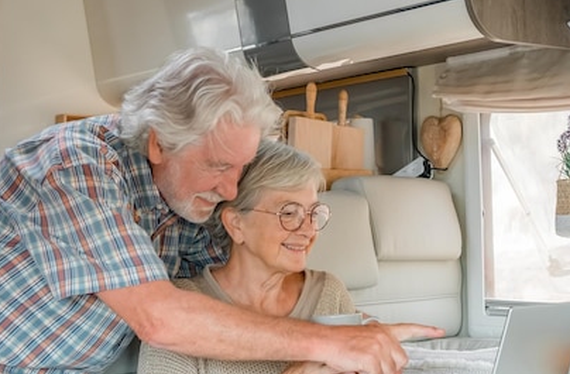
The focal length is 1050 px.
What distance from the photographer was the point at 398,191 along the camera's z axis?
10.7 feet

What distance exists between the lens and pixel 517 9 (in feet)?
8.88

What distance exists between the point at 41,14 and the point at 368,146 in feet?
4.17

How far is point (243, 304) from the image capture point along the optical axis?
2.16 m

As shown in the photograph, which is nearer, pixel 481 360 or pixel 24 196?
pixel 24 196

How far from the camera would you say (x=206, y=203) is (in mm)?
2028

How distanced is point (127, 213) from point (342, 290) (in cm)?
64

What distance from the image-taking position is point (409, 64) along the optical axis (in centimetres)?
349

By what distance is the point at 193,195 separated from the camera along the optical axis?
6.58 feet

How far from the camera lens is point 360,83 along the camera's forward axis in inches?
143

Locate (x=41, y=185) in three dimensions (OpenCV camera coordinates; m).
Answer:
(-0.42, 0.00, 1.82)

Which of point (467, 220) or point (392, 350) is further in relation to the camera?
point (467, 220)

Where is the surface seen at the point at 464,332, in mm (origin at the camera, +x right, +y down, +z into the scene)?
(595, 481, 3478)

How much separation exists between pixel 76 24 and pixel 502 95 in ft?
5.19

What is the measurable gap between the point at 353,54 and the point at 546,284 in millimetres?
994

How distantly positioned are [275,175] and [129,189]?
1.02 feet

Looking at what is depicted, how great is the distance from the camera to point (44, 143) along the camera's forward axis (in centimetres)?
195

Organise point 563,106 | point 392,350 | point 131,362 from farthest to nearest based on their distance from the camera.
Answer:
point 563,106 → point 131,362 → point 392,350

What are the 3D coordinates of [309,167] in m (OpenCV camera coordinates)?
(0.05, -0.04, 2.16)

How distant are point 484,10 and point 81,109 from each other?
5.77 ft

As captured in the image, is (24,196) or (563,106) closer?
(24,196)

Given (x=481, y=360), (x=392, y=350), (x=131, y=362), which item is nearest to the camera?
(x=392, y=350)

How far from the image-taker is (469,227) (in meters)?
3.45
